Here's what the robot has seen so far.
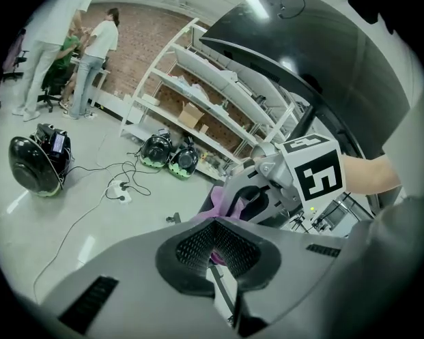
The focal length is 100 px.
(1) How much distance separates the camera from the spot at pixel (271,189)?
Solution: 0.4 ft.
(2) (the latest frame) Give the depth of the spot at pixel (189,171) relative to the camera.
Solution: 4.3 ft.
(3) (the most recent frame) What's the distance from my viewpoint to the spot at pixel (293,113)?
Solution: 6.7 ft.
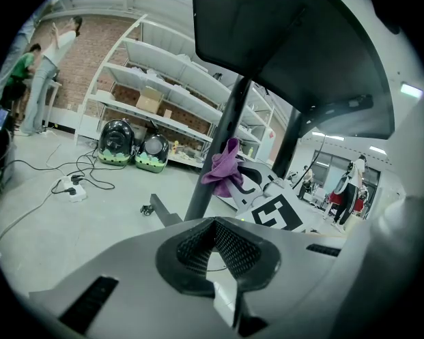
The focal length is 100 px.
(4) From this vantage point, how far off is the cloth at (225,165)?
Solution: 0.7 ft.
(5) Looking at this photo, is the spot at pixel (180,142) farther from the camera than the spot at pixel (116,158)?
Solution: Yep.
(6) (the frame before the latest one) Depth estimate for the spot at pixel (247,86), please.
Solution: 5.3 ft.
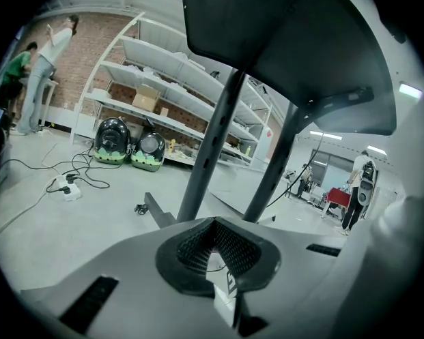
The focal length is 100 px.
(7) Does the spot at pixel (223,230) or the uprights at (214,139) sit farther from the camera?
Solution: The uprights at (214,139).
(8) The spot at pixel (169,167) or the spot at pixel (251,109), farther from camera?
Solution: The spot at pixel (251,109).
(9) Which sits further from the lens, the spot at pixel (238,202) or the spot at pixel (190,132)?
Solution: The spot at pixel (190,132).
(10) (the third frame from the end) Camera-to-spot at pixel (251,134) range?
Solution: 6.9 ft.
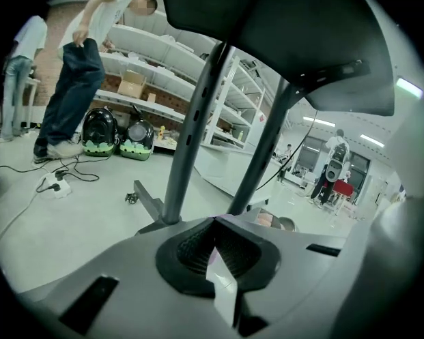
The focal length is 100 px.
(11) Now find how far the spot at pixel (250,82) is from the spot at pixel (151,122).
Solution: 6.9 ft.
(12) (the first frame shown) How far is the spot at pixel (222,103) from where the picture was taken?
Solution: 5.2 ft.
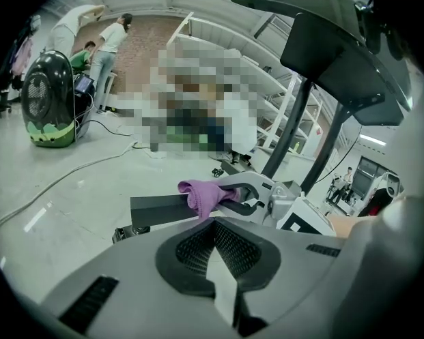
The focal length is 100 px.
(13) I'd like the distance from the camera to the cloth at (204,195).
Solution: 0.5 ft.
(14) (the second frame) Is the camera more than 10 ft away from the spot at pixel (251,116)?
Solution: Nope.
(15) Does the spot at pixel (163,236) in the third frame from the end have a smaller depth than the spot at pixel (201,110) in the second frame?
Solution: Yep.
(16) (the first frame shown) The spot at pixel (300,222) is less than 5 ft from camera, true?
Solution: Nope.
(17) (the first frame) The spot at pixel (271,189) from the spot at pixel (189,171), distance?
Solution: 4.0 ft.
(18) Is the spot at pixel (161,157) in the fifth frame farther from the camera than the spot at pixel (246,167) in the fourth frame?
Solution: Nope.
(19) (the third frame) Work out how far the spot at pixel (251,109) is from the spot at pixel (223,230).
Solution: 7.9 ft.
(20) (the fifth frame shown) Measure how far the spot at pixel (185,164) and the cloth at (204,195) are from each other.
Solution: 1.7 ft.
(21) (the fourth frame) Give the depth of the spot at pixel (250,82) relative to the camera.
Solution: 5.4 ft.
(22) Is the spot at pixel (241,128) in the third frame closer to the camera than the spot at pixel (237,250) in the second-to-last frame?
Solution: Nope.
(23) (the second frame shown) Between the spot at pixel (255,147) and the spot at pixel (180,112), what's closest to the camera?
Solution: The spot at pixel (180,112).
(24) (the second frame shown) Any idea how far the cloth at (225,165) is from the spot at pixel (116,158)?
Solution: 3.3 ft.
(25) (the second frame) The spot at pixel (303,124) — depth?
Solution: 0.7 ft.
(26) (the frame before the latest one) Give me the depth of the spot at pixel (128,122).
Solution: 3.1 ft.
